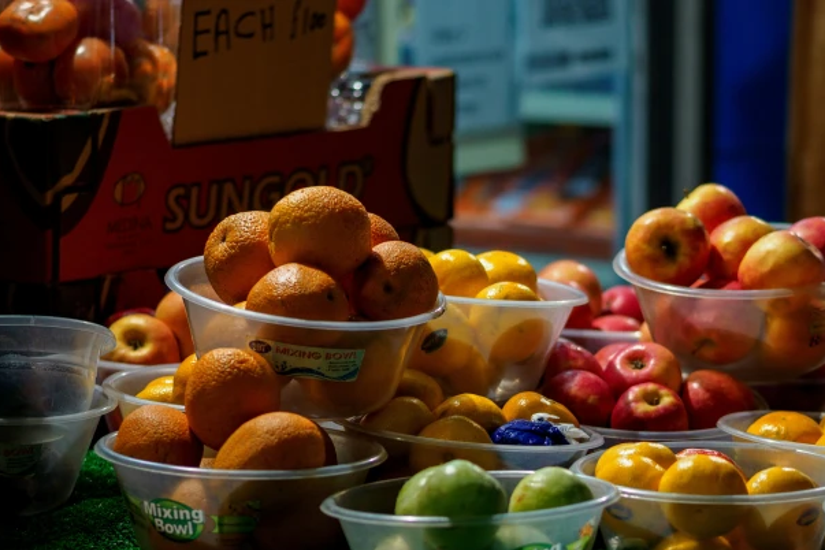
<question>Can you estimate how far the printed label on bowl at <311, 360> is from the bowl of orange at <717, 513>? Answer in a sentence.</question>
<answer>distance from the bowl of orange at <717, 513> to the printed label on bowl at <311, 360> is roughly 0.3 m</answer>
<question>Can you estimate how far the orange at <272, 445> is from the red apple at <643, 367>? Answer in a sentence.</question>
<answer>distance from the red apple at <643, 367> to the orange at <272, 445> is roughly 0.4 m</answer>
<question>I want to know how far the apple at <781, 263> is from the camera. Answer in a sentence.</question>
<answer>In this image, the depth of the apple at <781, 263> is roughly 1.7 m.</answer>
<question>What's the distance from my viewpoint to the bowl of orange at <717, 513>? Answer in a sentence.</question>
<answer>Along the camera's viewing axis, the bowl of orange at <717, 513> is 1.4 m out.</answer>
